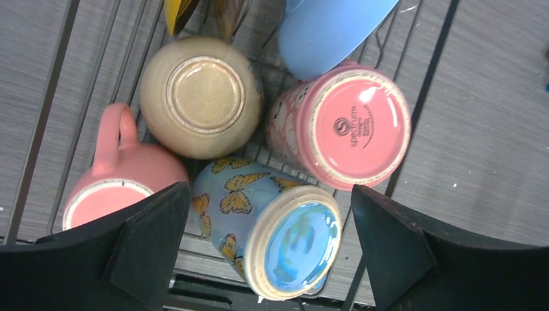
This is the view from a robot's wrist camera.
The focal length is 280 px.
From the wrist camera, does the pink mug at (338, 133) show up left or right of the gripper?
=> Right.
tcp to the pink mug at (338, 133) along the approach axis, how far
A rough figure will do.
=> About 5 cm.
